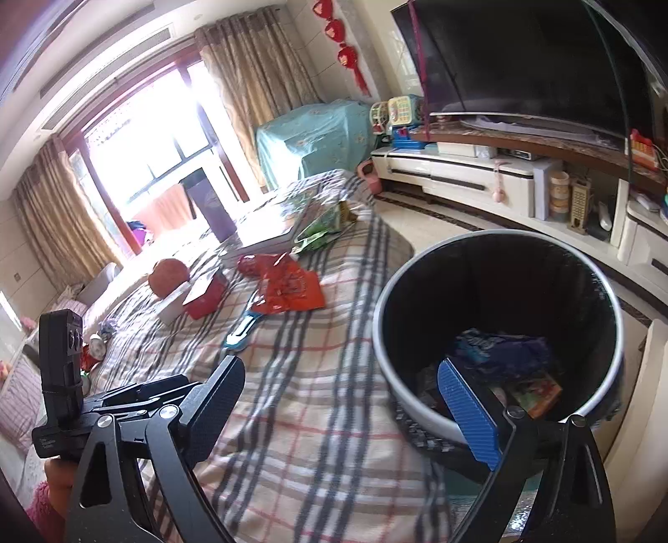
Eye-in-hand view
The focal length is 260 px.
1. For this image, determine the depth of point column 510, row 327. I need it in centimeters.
24cm
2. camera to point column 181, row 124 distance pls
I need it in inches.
106in
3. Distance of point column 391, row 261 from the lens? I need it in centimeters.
32cm
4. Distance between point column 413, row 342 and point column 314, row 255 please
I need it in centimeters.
19cm
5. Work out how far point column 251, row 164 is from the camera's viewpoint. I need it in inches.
86in
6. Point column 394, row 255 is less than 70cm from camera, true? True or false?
true
